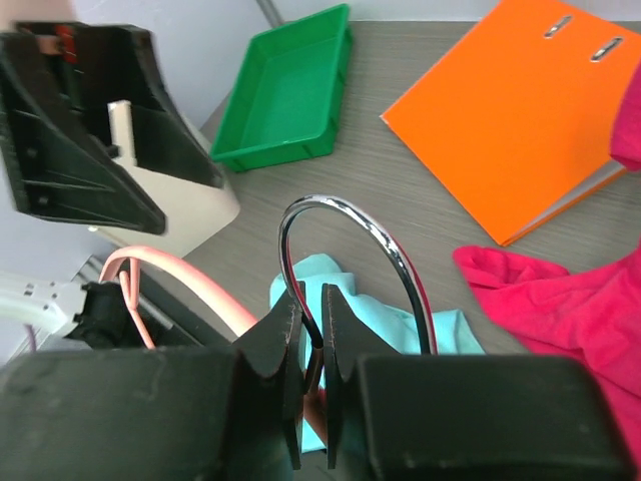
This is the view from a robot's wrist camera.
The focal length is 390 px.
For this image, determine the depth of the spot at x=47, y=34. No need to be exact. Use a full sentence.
The estimated depth of the spot at x=47, y=34 from the camera is 23 cm.
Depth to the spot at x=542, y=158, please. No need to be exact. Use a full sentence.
The distance from the camera to the spot at x=542, y=158 is 49 cm.
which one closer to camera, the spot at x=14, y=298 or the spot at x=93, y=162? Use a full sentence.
Of the spot at x=93, y=162 and the spot at x=14, y=298, the one nearer the lens is the spot at x=93, y=162.
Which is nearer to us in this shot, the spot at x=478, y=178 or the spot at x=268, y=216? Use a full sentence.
Measured from the camera, the closer of the spot at x=478, y=178 and the spot at x=268, y=216 is the spot at x=478, y=178.
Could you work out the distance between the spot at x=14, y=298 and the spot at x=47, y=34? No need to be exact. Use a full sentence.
The real-world distance between the spot at x=14, y=298 and the spot at x=47, y=34 is approximately 38 cm.
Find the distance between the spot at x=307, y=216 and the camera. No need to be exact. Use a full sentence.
The camera sees the spot at x=307, y=216 at a depth of 65 cm.
